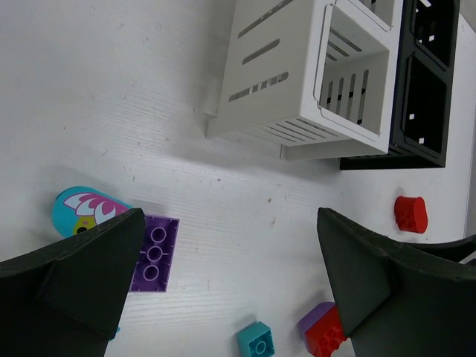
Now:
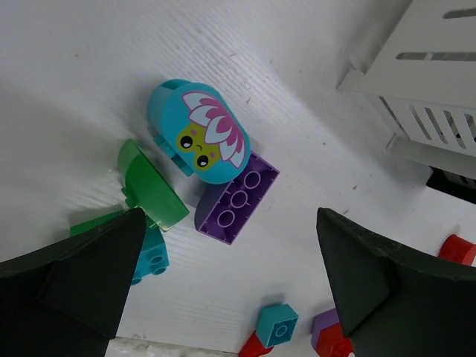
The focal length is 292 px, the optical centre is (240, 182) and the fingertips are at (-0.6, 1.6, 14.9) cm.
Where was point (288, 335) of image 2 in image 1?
[270, 349]
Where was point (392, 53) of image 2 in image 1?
[226, 98]
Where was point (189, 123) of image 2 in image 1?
[78, 218]
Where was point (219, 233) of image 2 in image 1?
[152, 286]
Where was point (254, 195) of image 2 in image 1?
[168, 245]
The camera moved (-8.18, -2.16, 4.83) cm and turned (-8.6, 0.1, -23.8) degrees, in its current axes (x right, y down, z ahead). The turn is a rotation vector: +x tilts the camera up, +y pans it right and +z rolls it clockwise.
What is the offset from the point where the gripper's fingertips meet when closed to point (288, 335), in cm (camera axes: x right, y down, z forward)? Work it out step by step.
Match in image 1: (270, 349)
Lens distortion: small
With the camera's turn undone = (270, 349) rotated by (8.6, -0.1, 23.8) degrees = (211, 294)
Disparity in x = 211 - 288 = -77 px
Pixels from centre = 211 - 240 = -29 px
Depth = (focal length · move right - pixels from centre · move ahead) / disparity = (292 · (-8.18) - (-29) · 4.83) / (-77) = (-2388.56 - (-140.07)) / (-77) = -2248.49 / (-77) = 29.2 cm
Right of the camera ≈ 4.9 cm
Down from the camera ≈ 15.5 cm
Offset = (right, down, depth) - fingertips = (4.9, 15.5, 29.2) - (-0.6, 1.6, 14.9) = (5.5, 13.9, 14.3) cm
Between the fingers? no
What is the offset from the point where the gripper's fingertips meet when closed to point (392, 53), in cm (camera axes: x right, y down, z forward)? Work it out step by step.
Match in image 1: (226, 98)
Lens distortion: small
With the camera's turn undone = (226, 98) rotated by (8.6, -0.1, 23.8) degrees = (271, 51)
Disparity in x = 271 - 392 = -121 px
Pixels from centre = 271 - 240 = 31 px
Depth = (focal length · move right - pixels from centre · move ahead) / disparity = (292 · (-8.18) - 31 · 4.83) / (-121) = (-2388.56 - 149.73) / (-121) = -2538.29 / (-121) = 21.0 cm
Right of the camera ≈ 11.1 cm
Down from the camera ≈ -9.4 cm
Offset = (right, down, depth) - fingertips = (11.1, -9.4, 21.0) - (-0.6, 1.6, 14.9) = (11.7, -11.0, 6.1) cm
Between the fingers? no
